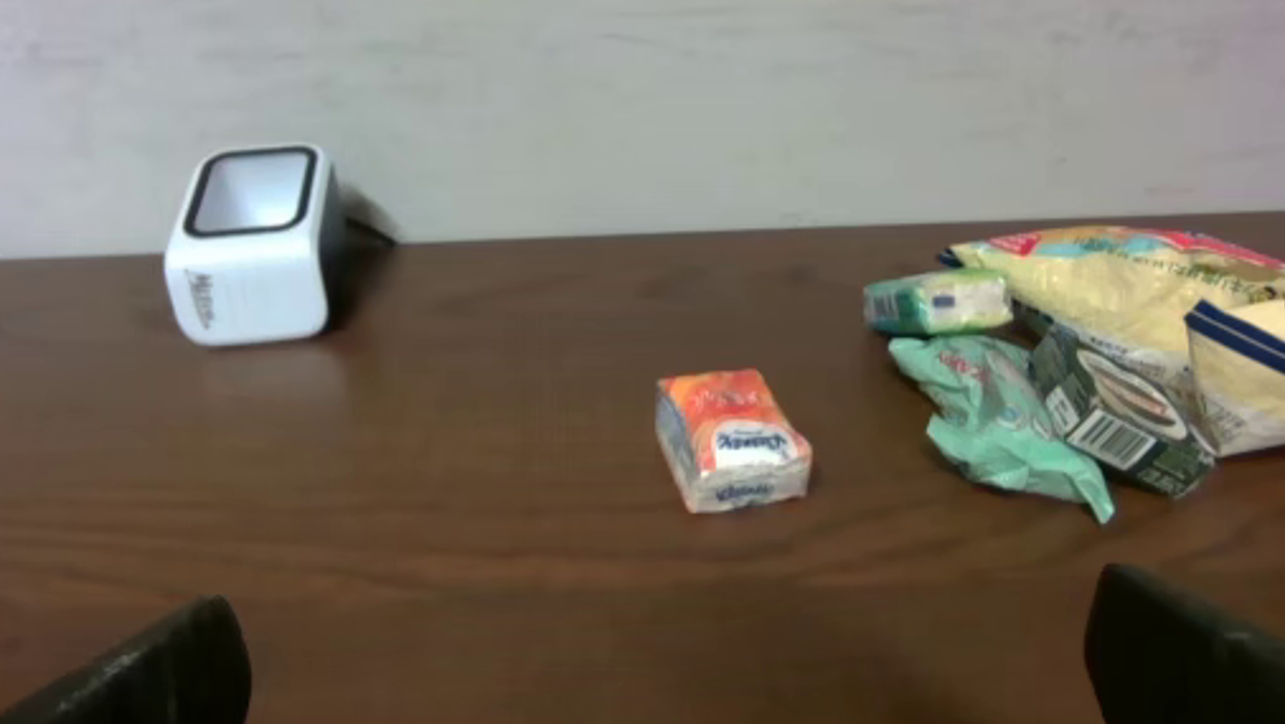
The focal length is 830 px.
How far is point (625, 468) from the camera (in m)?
0.387
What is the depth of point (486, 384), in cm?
45.4
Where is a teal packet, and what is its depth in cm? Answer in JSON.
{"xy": [991, 433], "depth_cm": 36.5}
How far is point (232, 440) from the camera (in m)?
0.418
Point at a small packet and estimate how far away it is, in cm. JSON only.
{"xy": [737, 450], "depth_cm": 35.2}
